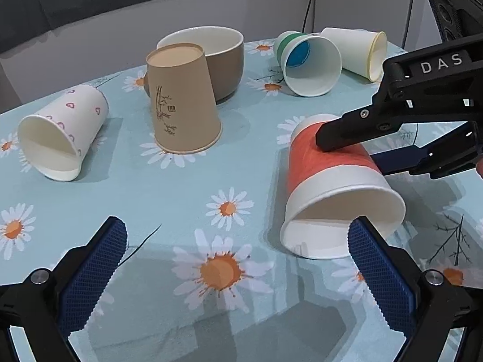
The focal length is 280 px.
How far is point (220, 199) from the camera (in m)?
0.214
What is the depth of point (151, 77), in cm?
21.9
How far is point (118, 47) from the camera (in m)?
0.843
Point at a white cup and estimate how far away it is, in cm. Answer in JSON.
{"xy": [56, 138], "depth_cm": 21.1}
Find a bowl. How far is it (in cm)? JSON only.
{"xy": [227, 59], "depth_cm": 27.5}
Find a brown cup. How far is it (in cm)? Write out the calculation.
Location: (185, 119)
Endpoints: (175, 44), (191, 153)
Span in pixels = √((191 - 175)² + (153 - 44)²) = 110 px
Physical span ≈ 10.1 cm
Depth = focal length × physical span / span in pixels = 280 × 10.1 / 110 = 25.7 cm
